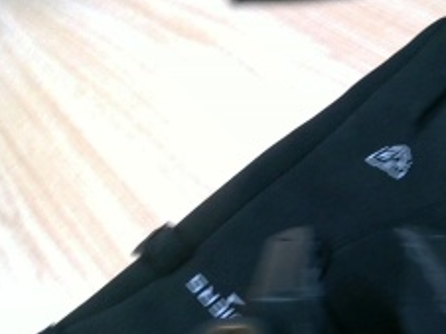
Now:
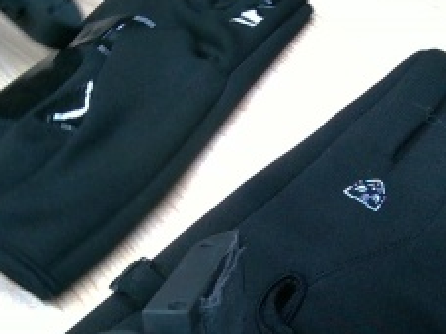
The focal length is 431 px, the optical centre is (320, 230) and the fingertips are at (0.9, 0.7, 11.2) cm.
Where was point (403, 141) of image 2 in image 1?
[428, 108]
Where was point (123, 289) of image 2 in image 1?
[149, 254]
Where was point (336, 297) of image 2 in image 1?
[361, 263]
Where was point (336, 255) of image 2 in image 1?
[361, 222]
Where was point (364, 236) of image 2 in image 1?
[388, 203]
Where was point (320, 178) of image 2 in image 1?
[343, 146]
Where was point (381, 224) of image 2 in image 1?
[406, 191]
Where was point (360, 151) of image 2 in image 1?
[383, 118]
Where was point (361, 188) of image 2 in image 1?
[386, 155]
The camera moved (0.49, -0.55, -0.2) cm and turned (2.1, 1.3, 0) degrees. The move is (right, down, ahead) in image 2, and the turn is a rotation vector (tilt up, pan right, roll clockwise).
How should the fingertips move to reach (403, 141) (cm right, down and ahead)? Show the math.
In image 1: (428, 108)
Lens distortion: small
With the camera's turn undone = (428, 108) rotated by (-2.1, -1.3, 0) degrees = (417, 125)
Parallax in y = 125 - 141 = -16 px
Pixels from centre = 125 - 230 = -105 px
Depth = (focal length * move down - pixels from centre * move ahead) / parallax = (431 * (-0.55) - (-105) * (-0.2)) / (-16) = (-237.05 - 21) / (-16) = -258.05 / (-16) = 16.1 cm
Right of the camera = (x - centre x) * depth / focal length = (403 - 320) * 16.1 / 431 = 3.1 cm
Down from the camera = (y - centre y) * depth / focal length = (141 - 230) * 16.1 / 431 = -3.3 cm
Offset = (right, down, depth) - fingertips = (3.1, -3.3, 16.1) - (0.9, 0.7, 11.2) = (2.2, -4.0, 4.9) cm
Between the fingers? no
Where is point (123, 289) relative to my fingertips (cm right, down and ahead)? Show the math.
In image 1: (149, 254)
Lens distortion: small
With the camera's turn undone = (149, 254) rotated by (-2.1, -1.3, 0) degrees = (137, 270)
Parallax in y = 270 - 289 = -19 px
Pixels from centre = 270 - 230 = 40 px
Depth = (focal length * move down - pixels from centre * move ahead) / parallax = (431 * (-0.55) - 40 * (-0.2)) / (-19) = (-237.05 - (-8)) / (-19) = -229.05 / (-19) = 12.1 cm
Right of the camera = (x - centre x) * depth / focal length = (123 - 320) * 12.1 / 431 = -5.5 cm
Down from the camera = (y - centre y) * depth / focal length = (289 - 230) * 12.1 / 431 = 1.7 cm
Offset = (right, down, depth) - fingertips = (-5.5, 1.7, 12.1) - (0.9, 0.7, 11.2) = (-6.4, 1.0, 0.9) cm
Between the fingers? no
